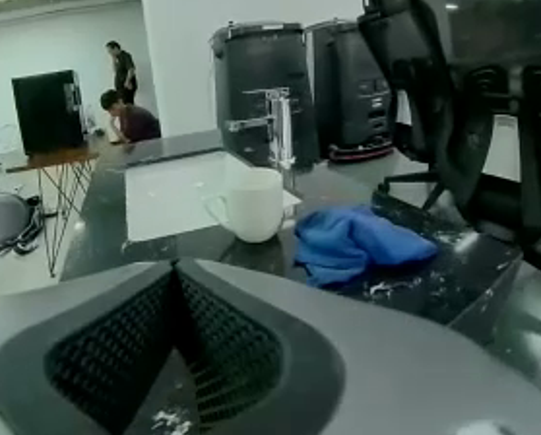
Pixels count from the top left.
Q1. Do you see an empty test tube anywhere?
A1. no

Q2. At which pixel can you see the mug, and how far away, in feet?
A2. [249, 204], 1.2 ft

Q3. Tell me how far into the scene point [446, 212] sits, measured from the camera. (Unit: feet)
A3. 4.9

